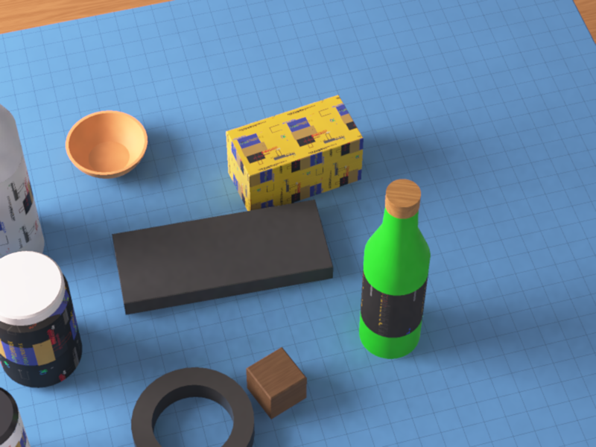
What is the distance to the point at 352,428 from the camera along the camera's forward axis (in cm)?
140.9

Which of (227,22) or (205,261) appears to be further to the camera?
(227,22)

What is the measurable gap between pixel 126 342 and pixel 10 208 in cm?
17.2

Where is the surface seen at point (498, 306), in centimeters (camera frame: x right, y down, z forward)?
(19.9, 8.3, 148.6)

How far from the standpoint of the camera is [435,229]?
5.054 ft

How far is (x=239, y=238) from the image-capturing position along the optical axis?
4.942ft

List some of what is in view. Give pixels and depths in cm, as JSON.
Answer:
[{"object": "bowl", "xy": [106, 144], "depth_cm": 159.9}, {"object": "box", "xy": [295, 154], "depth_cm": 150.6}]

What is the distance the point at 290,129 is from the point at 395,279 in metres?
0.256

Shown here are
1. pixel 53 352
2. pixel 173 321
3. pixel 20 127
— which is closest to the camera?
pixel 53 352

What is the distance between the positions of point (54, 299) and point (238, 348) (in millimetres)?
206

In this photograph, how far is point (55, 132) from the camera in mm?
1612

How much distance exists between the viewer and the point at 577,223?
1.545m

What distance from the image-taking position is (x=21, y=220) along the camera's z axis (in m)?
1.447

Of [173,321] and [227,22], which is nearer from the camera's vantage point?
[173,321]

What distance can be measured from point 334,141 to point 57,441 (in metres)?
0.405

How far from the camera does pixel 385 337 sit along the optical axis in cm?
141.9

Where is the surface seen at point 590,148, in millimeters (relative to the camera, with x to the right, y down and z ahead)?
(313, -80, 1601)

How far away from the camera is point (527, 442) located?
1.400m
